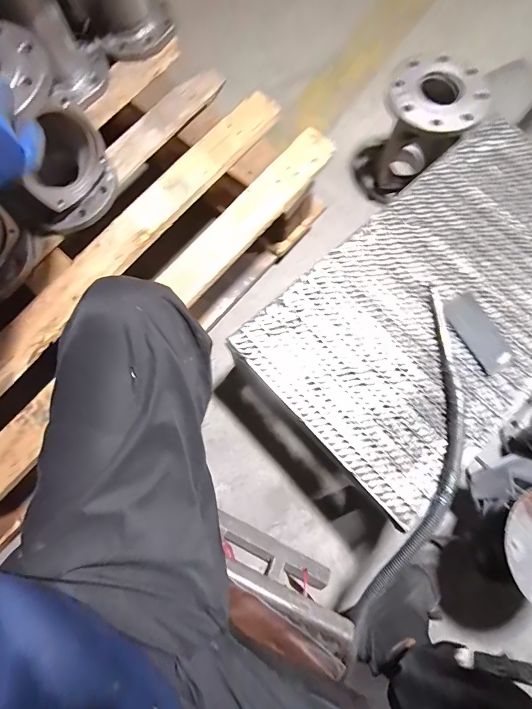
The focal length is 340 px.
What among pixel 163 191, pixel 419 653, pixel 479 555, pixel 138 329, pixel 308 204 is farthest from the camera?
pixel 308 204

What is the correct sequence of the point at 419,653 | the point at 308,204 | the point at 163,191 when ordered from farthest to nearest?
the point at 308,204 > the point at 163,191 > the point at 419,653

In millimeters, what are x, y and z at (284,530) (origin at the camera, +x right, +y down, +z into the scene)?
(37, 352, 678)

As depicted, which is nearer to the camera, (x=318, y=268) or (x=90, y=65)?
(x=318, y=268)

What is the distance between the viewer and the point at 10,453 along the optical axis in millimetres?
549

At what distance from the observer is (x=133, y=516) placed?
0.326 m

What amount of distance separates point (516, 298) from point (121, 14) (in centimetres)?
101.6

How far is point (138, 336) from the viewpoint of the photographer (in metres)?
0.321

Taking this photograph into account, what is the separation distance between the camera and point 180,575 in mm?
358

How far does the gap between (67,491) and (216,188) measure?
0.596 m

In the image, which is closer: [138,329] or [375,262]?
[138,329]

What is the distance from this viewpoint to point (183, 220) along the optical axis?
2.213 ft

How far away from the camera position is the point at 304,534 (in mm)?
680

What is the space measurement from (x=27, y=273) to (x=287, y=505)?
2.146 feet

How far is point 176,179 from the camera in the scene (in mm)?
668

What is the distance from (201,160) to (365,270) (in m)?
0.391

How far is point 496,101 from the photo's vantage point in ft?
2.871

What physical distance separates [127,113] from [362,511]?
38.96 inches

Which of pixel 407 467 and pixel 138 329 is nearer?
pixel 138 329

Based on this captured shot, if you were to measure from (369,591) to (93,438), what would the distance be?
0.455 meters

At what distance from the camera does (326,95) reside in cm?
86.9

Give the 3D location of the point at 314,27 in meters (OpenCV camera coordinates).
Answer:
(0.177, -1.197, 1.243)

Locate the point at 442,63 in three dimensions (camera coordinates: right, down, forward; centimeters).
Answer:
(34.1, -56.2, 65.7)
